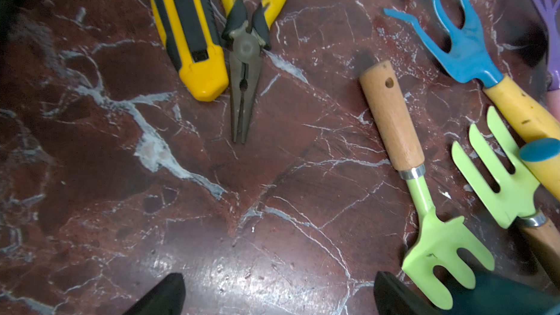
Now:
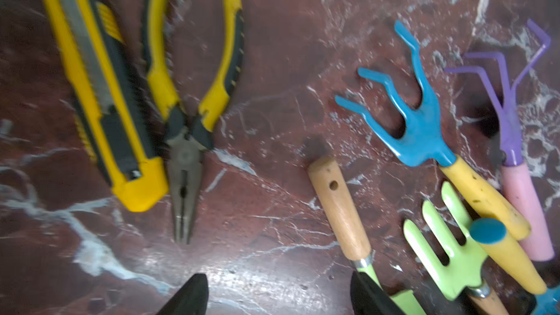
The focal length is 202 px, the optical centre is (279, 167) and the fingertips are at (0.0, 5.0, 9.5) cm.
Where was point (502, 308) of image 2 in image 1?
out of view
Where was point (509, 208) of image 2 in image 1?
out of view
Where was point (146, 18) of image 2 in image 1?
out of view
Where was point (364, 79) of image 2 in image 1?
out of view
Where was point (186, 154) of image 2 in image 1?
[248, 47]
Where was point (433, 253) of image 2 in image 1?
[483, 179]
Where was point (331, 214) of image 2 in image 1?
[385, 115]
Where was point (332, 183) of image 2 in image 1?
[388, 80]
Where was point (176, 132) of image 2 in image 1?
[238, 25]
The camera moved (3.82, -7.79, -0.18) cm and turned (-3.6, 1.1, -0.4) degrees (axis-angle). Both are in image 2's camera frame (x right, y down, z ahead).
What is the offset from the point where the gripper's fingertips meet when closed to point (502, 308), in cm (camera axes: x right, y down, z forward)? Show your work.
In image 1: out of view, so can't triangulate
Depth ≈ 19.8 cm
Right of the camera ≈ 22.0 cm
Down from the camera ≈ 13.0 cm
Offset = (right, down, depth) − fingertips = (22.0, 13.0, 19.8) − (0.0, 5.0, 9.5) = (22.0, 8.0, 10.3) cm
Between the fingers? no
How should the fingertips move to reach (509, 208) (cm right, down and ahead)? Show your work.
In image 1: out of view, so can't triangulate
Depth ≈ 18.4 cm
Right of the camera ≈ 21.1 cm
Down from the camera ≈ 3.6 cm
Offset = (right, down, depth) − fingertips = (21.1, 3.6, 18.4) − (0.0, 5.0, 9.5) = (21.1, -1.4, 8.9) cm
Between the fingers? no
